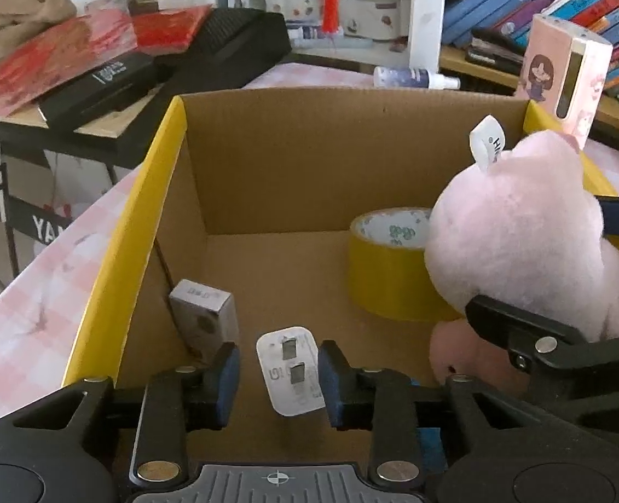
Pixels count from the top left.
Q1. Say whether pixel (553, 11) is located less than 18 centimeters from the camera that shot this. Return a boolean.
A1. False

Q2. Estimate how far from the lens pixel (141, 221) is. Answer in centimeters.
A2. 15.9 centimeters.

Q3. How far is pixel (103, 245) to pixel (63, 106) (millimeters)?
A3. 240 millimeters.

